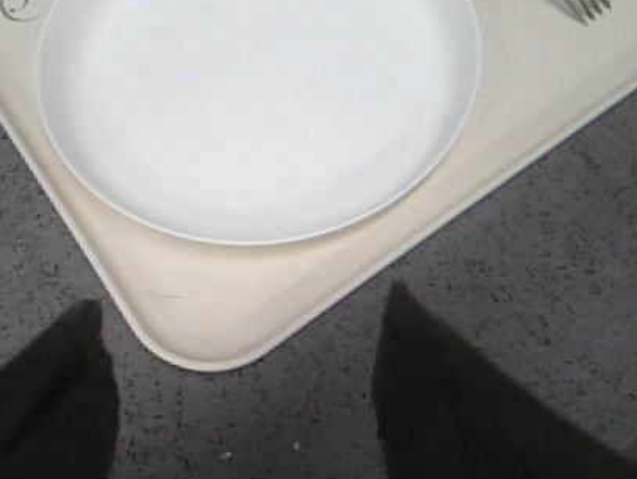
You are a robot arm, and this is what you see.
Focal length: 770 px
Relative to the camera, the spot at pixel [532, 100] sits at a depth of 32.4cm.
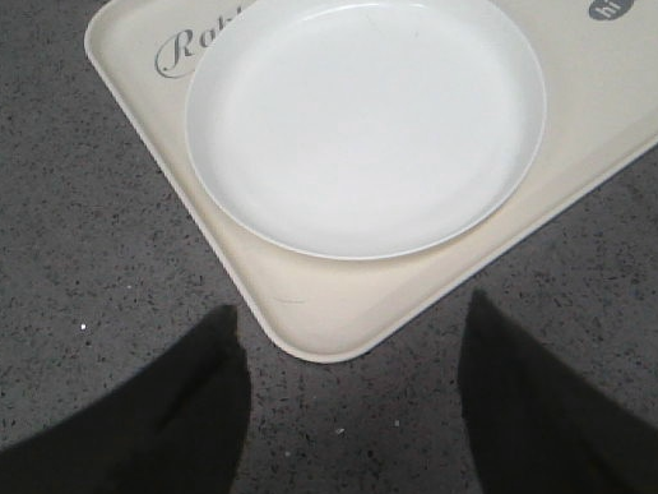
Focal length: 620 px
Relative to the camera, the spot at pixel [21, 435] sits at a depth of 28.5cm.
